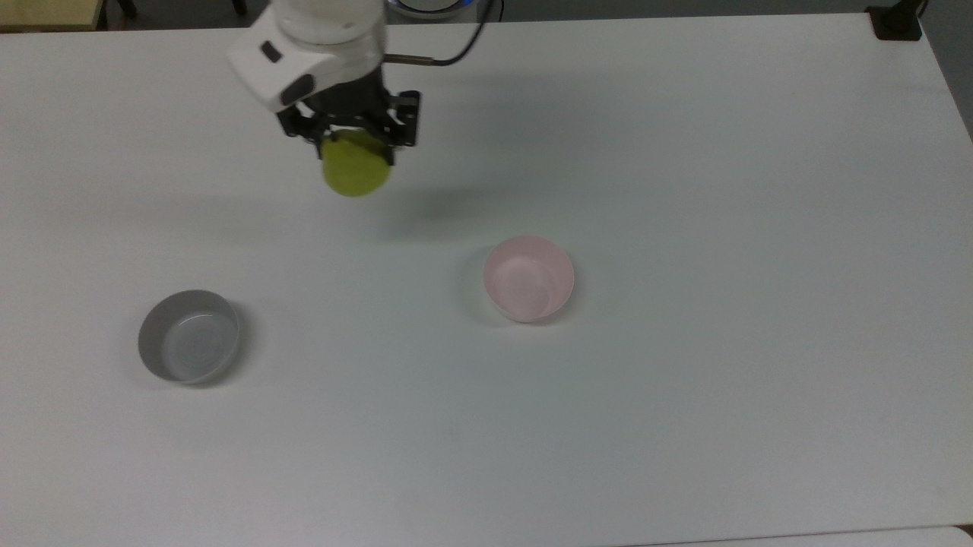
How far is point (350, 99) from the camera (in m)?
0.598
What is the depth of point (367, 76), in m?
0.585
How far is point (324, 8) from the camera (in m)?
0.491
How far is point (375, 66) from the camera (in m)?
0.590
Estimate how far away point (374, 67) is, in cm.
58.8
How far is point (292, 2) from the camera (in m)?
0.489
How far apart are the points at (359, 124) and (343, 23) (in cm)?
15.4
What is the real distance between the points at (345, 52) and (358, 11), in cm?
3.6
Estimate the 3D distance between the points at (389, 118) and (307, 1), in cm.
21.6
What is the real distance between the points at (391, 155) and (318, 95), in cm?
13.9
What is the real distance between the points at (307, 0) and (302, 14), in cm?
2.2
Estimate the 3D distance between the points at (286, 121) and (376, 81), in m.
0.123
